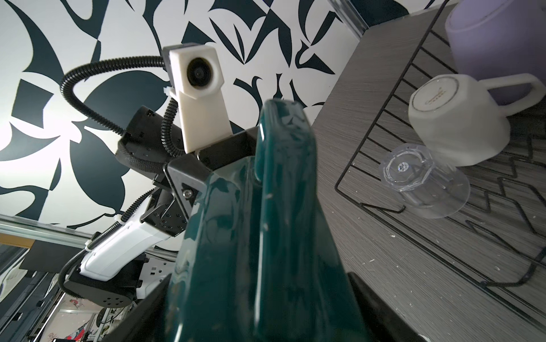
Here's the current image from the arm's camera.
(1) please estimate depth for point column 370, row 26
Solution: Depth: 23.6 inches.
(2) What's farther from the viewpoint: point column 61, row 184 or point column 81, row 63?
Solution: Probably point column 61, row 184.
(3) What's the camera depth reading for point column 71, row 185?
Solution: It's roughly 21.7 inches from the lens.
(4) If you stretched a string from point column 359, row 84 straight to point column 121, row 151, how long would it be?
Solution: About 22.4 inches.
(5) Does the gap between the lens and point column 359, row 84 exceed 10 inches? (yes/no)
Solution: Yes.
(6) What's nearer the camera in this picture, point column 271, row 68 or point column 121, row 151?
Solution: Closer: point column 121, row 151
